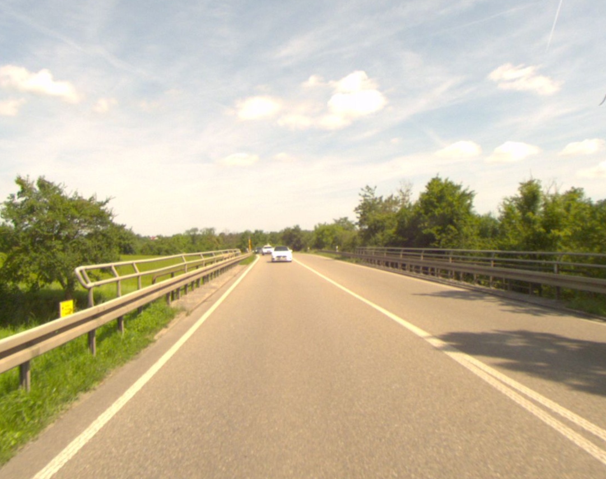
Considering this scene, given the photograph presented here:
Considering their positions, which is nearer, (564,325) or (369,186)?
(564,325)

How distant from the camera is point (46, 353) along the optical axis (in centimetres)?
561

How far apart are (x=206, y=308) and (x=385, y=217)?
117 feet

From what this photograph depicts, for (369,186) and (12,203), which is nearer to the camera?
(12,203)

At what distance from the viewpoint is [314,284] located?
2050 cm

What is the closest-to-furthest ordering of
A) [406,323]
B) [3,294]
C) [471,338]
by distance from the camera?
1. [471,338]
2. [406,323]
3. [3,294]

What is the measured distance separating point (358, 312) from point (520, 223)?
27.5 m

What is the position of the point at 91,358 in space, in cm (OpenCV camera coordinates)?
(-299, 168, 710)

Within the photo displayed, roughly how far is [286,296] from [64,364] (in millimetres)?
9581

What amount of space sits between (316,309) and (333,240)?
2640 inches

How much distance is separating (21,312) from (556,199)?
34.7 meters

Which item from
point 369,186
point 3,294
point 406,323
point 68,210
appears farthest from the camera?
point 369,186

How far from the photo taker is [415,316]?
37.1 feet

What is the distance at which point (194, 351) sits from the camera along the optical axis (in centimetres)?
822

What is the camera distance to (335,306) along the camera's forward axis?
1330 centimetres

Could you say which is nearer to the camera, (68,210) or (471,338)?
(471,338)

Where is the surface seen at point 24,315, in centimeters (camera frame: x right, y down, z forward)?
(-1816, 493, 3278)

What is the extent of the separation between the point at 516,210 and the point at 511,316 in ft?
100

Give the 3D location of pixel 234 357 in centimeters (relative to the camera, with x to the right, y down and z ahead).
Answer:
(-105, 179, 767)

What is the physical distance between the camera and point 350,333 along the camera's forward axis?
939 cm

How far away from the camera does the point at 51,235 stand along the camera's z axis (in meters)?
28.9

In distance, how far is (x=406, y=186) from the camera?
42.6 metres

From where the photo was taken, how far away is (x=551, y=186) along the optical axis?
34555 millimetres
